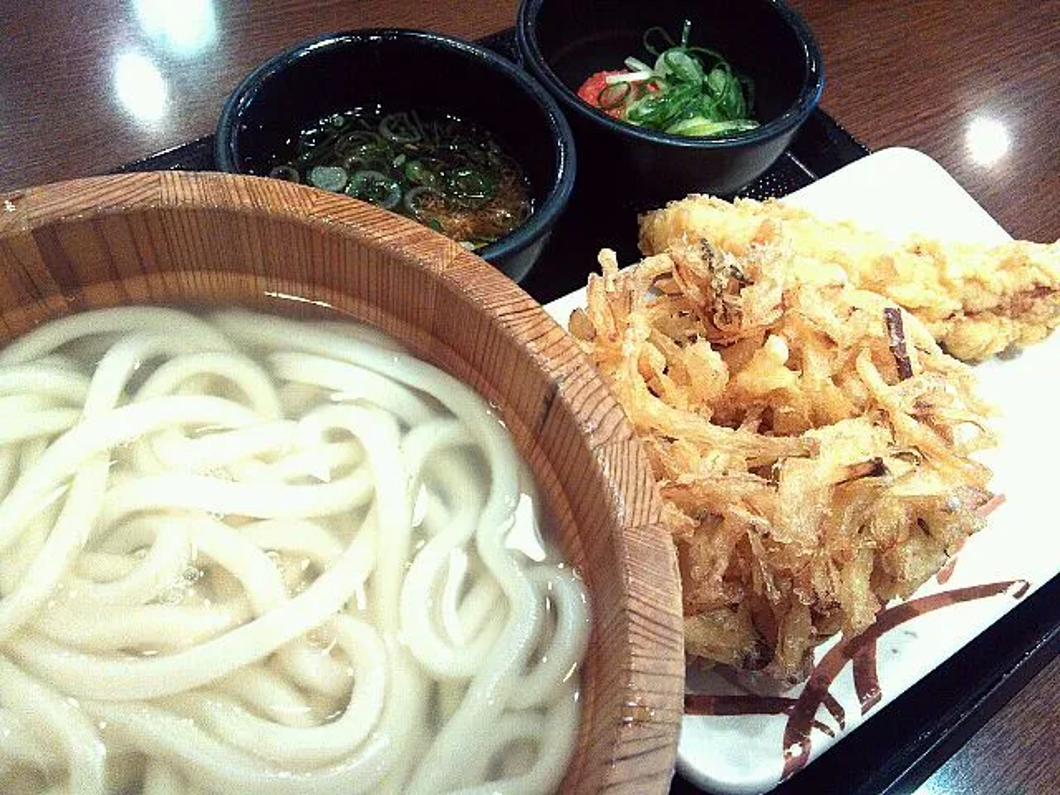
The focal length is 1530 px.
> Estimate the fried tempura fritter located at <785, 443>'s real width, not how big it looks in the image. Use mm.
117
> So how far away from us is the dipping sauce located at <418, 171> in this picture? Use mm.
515
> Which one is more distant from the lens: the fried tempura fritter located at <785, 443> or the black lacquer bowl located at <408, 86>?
black lacquer bowl
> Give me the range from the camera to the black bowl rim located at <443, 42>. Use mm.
510
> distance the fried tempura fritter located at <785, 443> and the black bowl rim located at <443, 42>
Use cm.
18.5
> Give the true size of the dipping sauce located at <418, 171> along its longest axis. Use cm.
8.1
